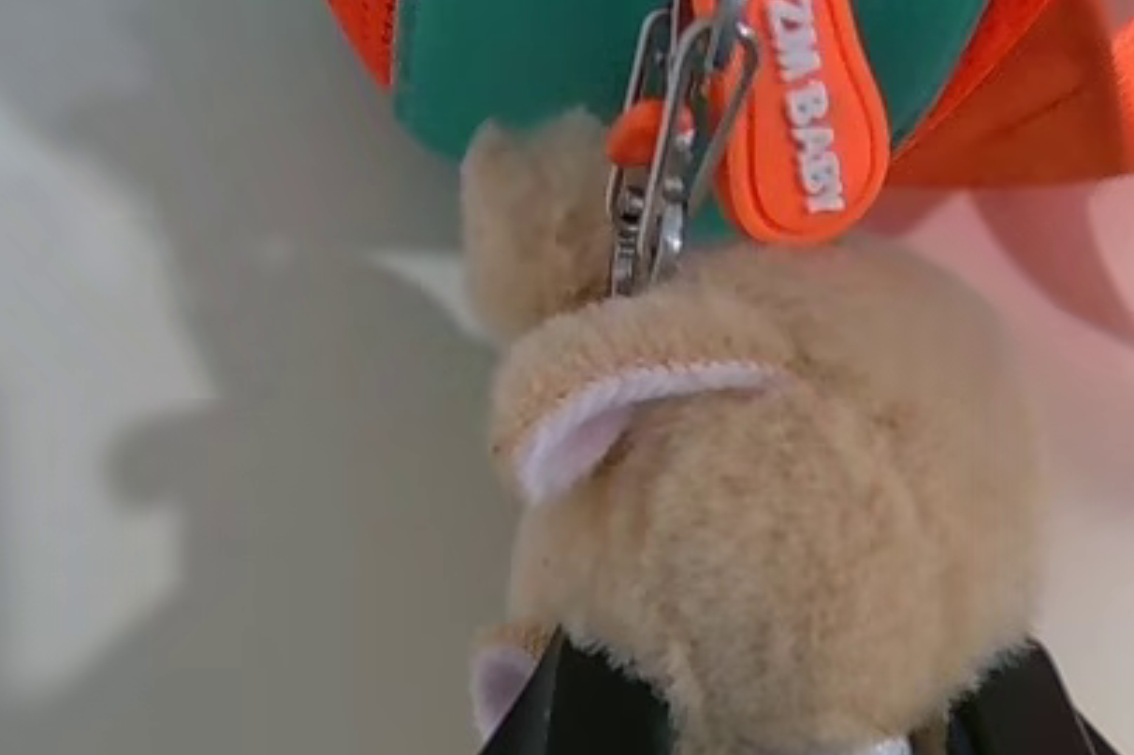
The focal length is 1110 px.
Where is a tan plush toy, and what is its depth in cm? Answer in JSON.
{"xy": [764, 537], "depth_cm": 7.0}
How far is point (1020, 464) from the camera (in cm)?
7.9
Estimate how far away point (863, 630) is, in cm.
7.0
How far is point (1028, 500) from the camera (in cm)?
7.9
